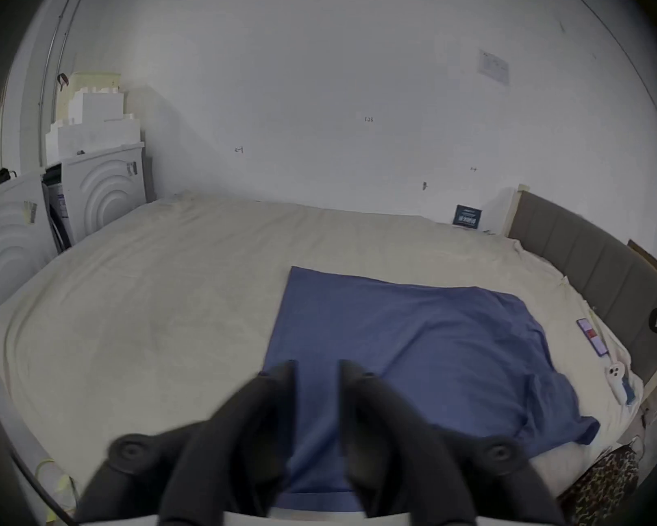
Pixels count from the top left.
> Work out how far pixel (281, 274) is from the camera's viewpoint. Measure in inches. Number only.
21.0
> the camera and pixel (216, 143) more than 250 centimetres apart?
no
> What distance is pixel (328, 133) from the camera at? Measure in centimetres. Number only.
100.9
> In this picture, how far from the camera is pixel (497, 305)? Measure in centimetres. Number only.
46.1
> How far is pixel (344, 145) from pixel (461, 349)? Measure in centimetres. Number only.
100.3
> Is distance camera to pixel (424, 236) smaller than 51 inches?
yes
